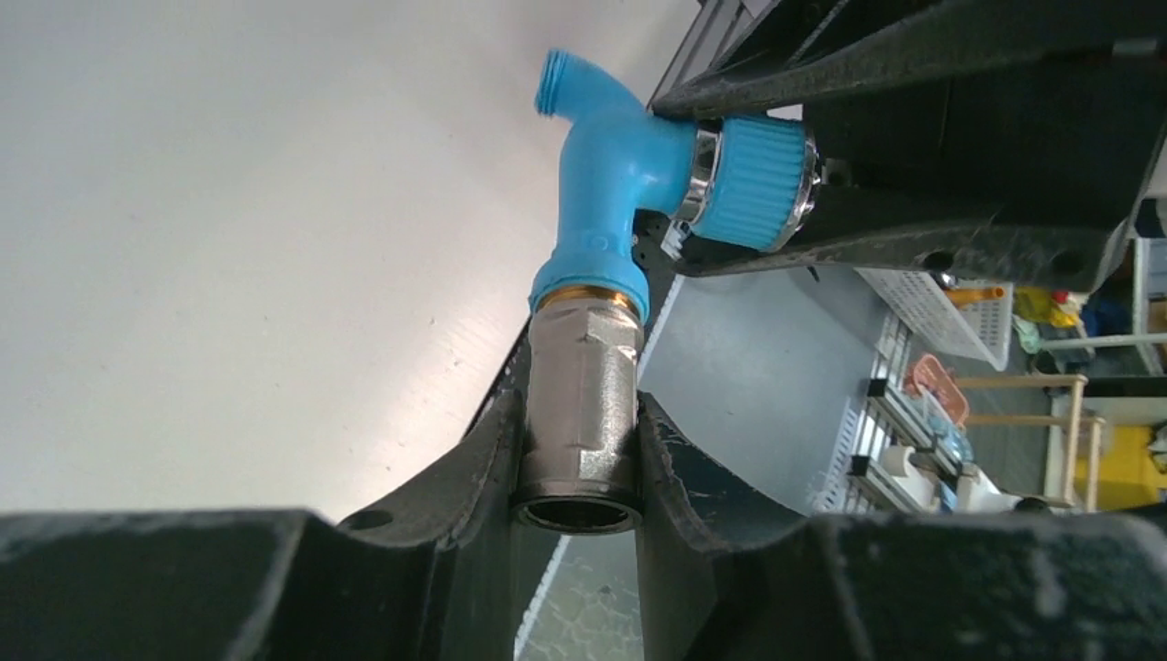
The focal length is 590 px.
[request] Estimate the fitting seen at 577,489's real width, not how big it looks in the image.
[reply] The fitting seen at 577,489 is approximately 2.3 centimetres in width.
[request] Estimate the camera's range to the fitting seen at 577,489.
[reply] From where the picture was taken, the fitting seen at 577,489 is about 10.8 centimetres away.
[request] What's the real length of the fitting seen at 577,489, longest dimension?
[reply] At full length, the fitting seen at 577,489 measures close to 5.3 centimetres.
